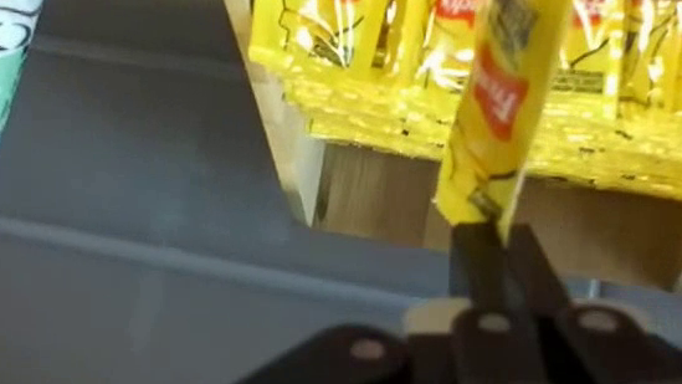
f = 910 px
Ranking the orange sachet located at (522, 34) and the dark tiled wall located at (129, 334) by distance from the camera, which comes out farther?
the dark tiled wall
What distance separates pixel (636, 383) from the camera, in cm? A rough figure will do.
11 centimetres
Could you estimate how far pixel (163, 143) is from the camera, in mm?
484 millimetres
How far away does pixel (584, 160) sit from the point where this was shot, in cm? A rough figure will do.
32 centimetres
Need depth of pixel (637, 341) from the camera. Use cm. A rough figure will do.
12 centimetres
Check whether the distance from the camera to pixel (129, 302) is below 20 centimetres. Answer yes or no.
no
